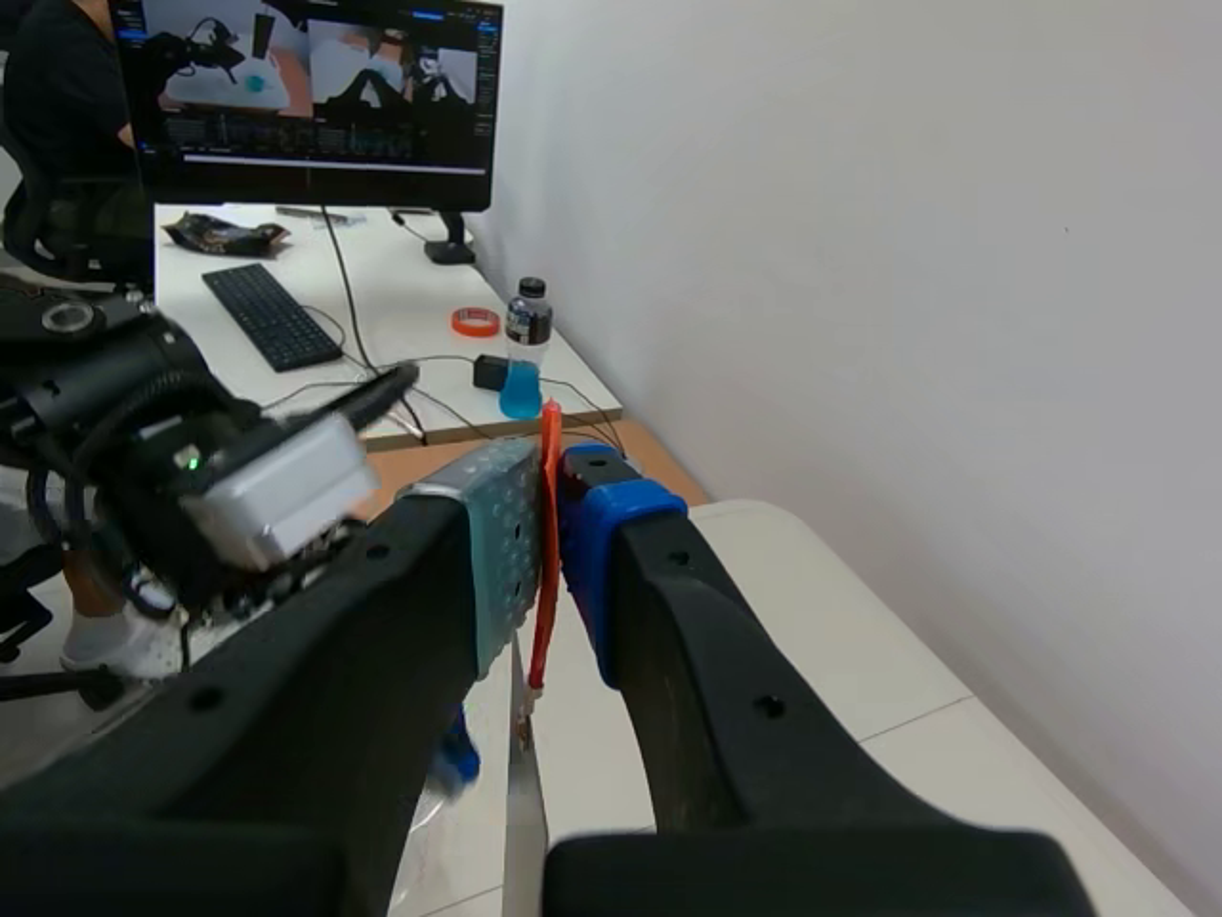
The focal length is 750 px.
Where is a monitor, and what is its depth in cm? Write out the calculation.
Position in the image: (354, 104)
Edge pixels: (130, 106), (495, 106)
Span in pixels = 495 - 130 = 365 px
Actual span ≈ 59.2 cm
Depth = focal length × actual span / span in pixels = 750 × 59.2 / 365 = 121.6 cm
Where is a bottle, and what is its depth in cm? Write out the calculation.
Position in the image: (527, 323)
Edge pixels: (521, 419), (532, 278)
Span in pixels = √((532 - 521)² + (419 - 278)²) = 141 px
Actual span ≈ 22.5 cm
Depth = focal length × actual span / span in pixels = 750 × 22.5 / 141 = 119.7 cm
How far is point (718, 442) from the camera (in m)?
1.078
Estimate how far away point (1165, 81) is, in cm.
53.5
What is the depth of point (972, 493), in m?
0.724
